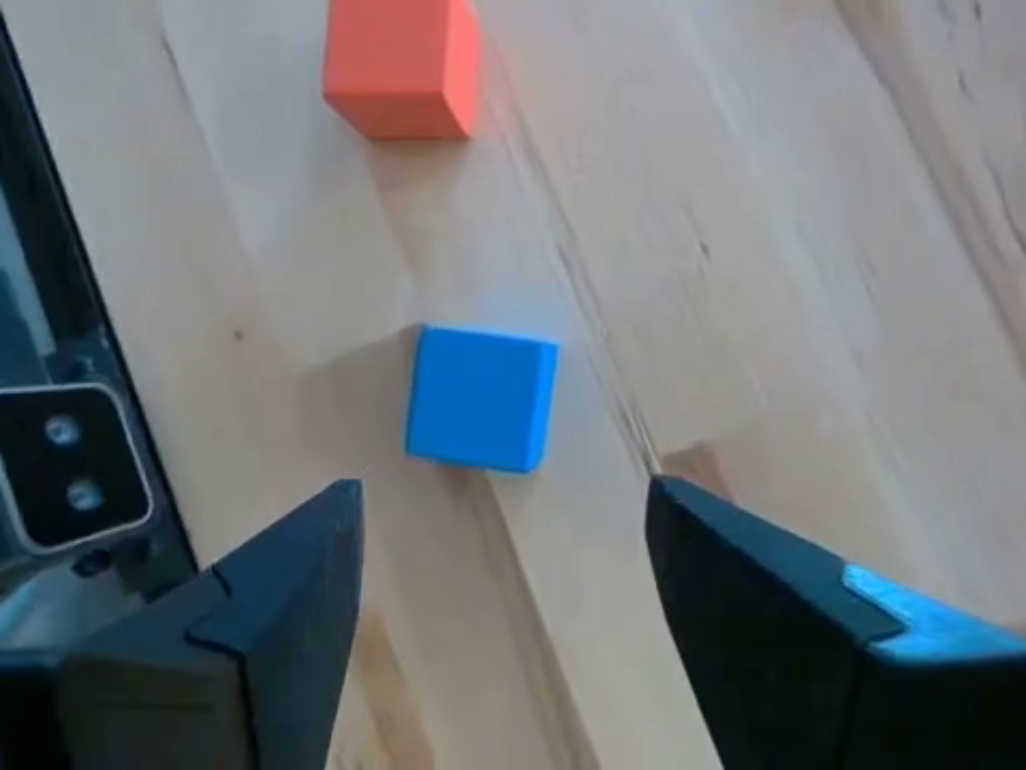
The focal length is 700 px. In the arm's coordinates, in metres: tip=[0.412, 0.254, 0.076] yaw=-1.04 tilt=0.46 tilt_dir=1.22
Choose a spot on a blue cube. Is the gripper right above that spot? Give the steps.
Blue cube: at (484, 373)
Spot straight below the gripper: (572, 456)
Gap right in the image ~ -0.016 m
Gap up in the image ~ 0.022 m
Image right, in the arm's axes = (cos(yaw), sin(yaw)) = (cos(-1.04), sin(-1.04)) = (0.506, -0.862)
Image up, in the arm's axes = (-sin(yaw), cos(yaw)) = (0.862, 0.506)
Move = gap right * image right + gap up * image up = -0.016 * (0.506, -0.862) + 0.022 * (0.862, 0.506) = (0.011, 0.025) m
Target = tip + move = (0.412, 0.254) + (0.011, 0.025) = (0.423, 0.279) m
Length of the move = sqrt(0.011**2 + 0.025**2) = 0.027 m
Lined up (within 0.02 m)? 0.027 >= 0.02, so no
